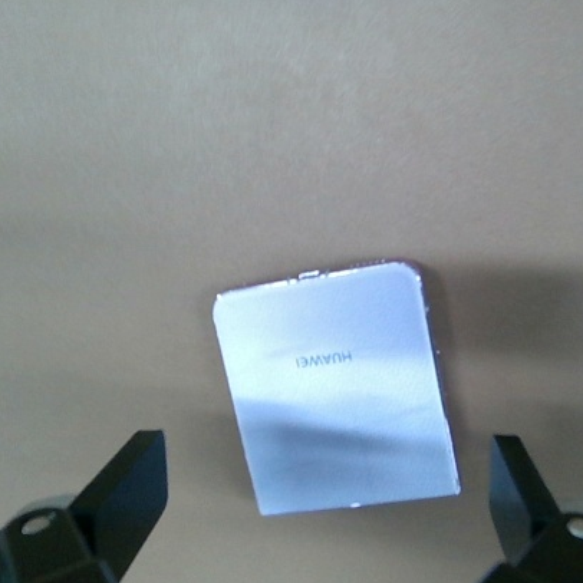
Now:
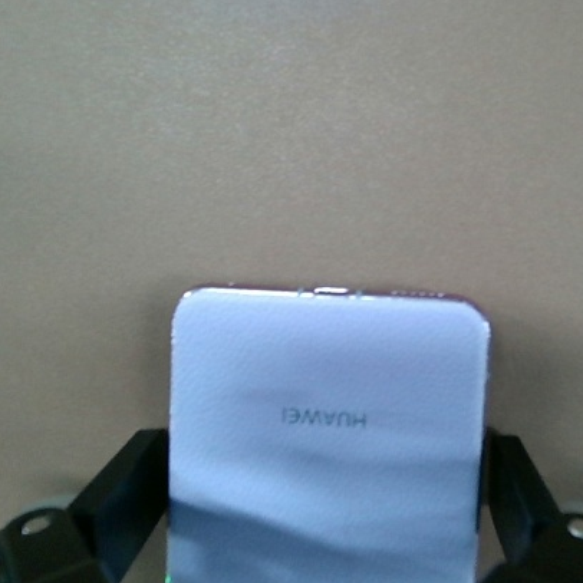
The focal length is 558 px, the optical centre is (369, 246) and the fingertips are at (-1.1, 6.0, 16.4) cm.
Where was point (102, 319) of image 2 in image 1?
[171, 325]
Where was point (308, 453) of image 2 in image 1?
[319, 383]
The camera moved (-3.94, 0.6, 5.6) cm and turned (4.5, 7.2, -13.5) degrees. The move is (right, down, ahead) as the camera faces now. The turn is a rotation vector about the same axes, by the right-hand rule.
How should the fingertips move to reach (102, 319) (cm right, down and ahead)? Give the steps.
Match in image 1: (171, 325)
Lens distortion: small
With the camera's turn undone = (171, 325) rotated by (-4.5, -7.2, 13.5) degrees = (66, 315)
Parallax in x = 66 - 102 = -36 px
Pixels from centre = 66 - 369 = -303 px
Depth = (focal length * move right - pixels from centre * move ahead) / parallax = (558 * (-3.94) - (-303) * 5.6) / (-36) = (-2198.52 - (-1696.8)) / (-36) = -501.72 / (-36) = 13.9 cm
Right of the camera = (x - centre x) * depth / focal length = (102 - 369) * 13.9 / 558 = -6.7 cm
Down from the camera = (y - centre y) * depth / focal length = (319 - 246) * 13.9 / 558 = 1.8 cm
From the fingertips = (right, down, depth) - fingertips = (-6.7, 1.8, 13.9) - (-1.1, 6.0, 16.4) = (-5.6, -4.2, -2.5) cm
Would closing now pinch that exact spot? no
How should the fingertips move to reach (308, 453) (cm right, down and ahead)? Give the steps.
Match in image 1: (319, 383)
Lens distortion: small
With the camera's turn undone = (319, 383) rotated by (-4.5, -7.2, 13.5) degrees = (208, 409)
Parallax in x = 208 - 308 = -100 px
Pixels from centre = 208 - 369 = -161 px
Depth = (focal length * move right - pixels from centre * move ahead) / parallax = (558 * (-3.94) - (-161) * 5.6) / (-100) = (-2198.52 - (-901.6)) / (-100) = -1296.92 / (-100) = 13.0 cm
Right of the camera = (x - centre x) * depth / focal length = (308 - 369) * 13.0 / 558 = -1.4 cm
Down from the camera = (y - centre y) * depth / focal length = (453 - 246) * 13.0 / 558 = 4.8 cm
From the fingertips = (right, down, depth) - fingertips = (-1.4, 4.8, 13.0) - (-1.1, 6.0, 16.4) = (-0.3, -1.2, -3.4) cm
Would closing now pinch that exact spot? maybe
